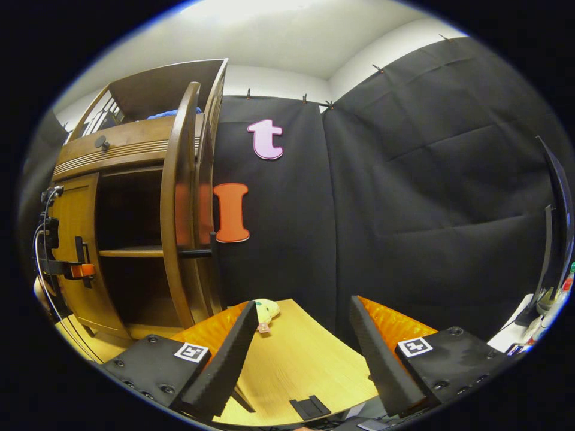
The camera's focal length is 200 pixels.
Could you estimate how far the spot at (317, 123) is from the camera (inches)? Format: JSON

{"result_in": 45.4}

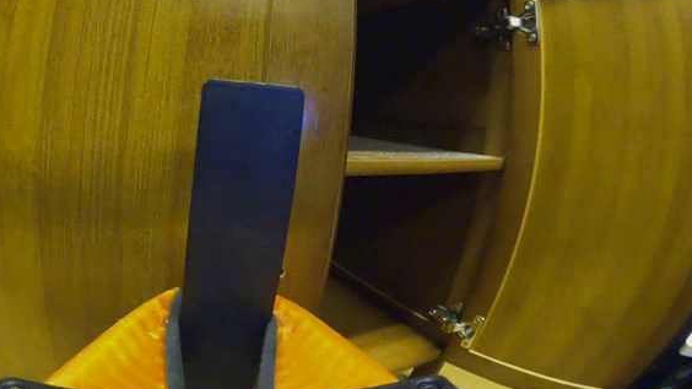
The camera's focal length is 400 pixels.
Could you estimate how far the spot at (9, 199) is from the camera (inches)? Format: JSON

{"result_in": 5.6}

